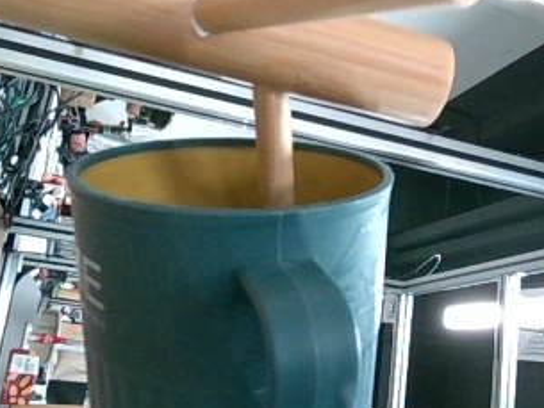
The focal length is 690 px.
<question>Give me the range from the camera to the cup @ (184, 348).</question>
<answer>142 millimetres</answer>
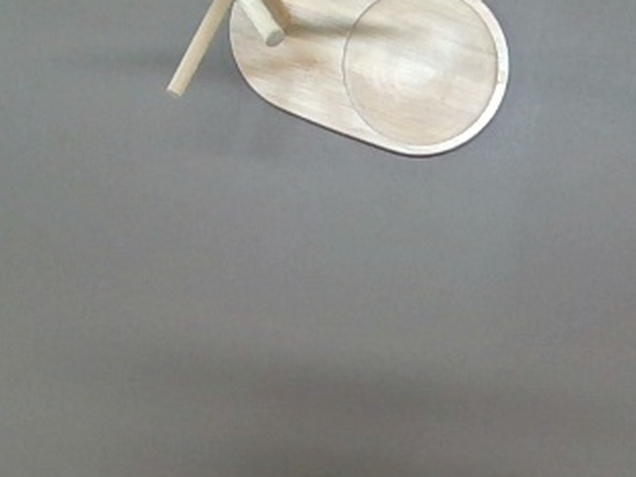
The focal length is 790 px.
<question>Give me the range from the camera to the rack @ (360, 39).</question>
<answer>616 millimetres</answer>
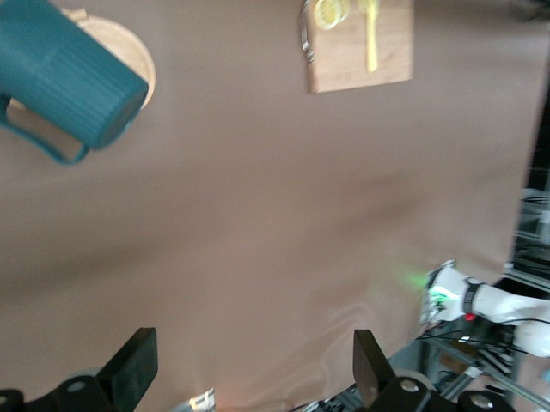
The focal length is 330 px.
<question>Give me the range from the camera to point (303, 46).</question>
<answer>673 millimetres</answer>
